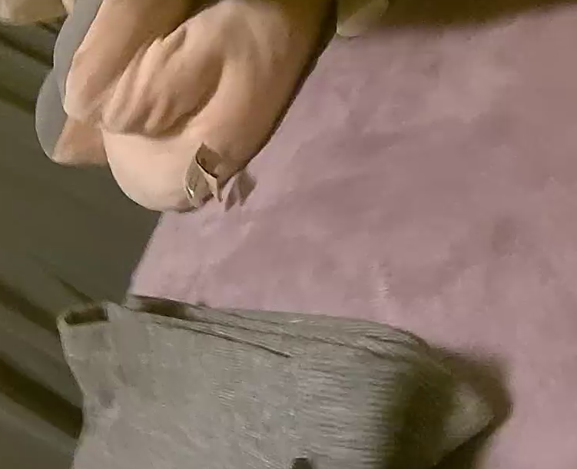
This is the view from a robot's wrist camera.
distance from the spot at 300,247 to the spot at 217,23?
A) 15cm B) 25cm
A
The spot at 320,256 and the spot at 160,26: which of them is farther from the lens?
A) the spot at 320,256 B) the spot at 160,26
B
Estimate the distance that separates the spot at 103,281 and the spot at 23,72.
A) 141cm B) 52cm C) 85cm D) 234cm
B
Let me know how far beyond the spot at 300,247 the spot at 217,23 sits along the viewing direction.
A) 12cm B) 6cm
B
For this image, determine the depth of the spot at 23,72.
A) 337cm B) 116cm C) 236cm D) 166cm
B
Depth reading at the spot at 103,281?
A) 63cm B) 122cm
B
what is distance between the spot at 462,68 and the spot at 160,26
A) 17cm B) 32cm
A
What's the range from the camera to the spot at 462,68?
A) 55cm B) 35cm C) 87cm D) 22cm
D
